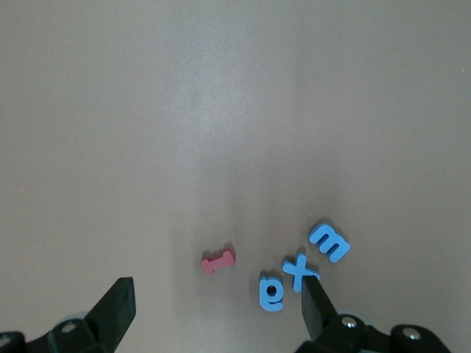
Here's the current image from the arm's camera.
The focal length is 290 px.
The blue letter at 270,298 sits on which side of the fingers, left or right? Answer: right
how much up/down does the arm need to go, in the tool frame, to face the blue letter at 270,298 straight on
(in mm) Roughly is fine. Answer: down 73 millimetres
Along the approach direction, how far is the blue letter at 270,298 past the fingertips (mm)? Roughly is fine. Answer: approx. 110 millimetres
